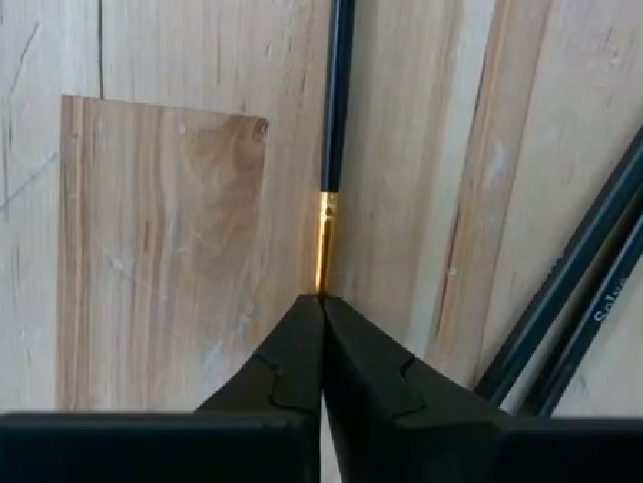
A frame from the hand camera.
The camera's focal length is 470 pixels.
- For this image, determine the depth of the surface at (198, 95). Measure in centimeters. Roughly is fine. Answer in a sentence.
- The z-distance from the camera to the surface at (198, 95) is 9 cm.
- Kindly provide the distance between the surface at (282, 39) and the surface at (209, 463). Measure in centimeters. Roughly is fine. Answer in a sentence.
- The surface at (282, 39) and the surface at (209, 463) sit about 8 cm from each other.
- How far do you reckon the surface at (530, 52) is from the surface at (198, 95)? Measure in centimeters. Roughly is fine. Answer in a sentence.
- A straight line from the surface at (530, 52) to the surface at (198, 95) would be 7 cm long.
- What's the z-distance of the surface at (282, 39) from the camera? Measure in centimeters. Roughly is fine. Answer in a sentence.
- From where the picture was taken, the surface at (282, 39) is about 9 cm away.
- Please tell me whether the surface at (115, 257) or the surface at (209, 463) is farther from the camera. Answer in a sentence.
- From the camera's viewpoint, the farther of the surface at (115, 257) and the surface at (209, 463) is the surface at (115, 257).
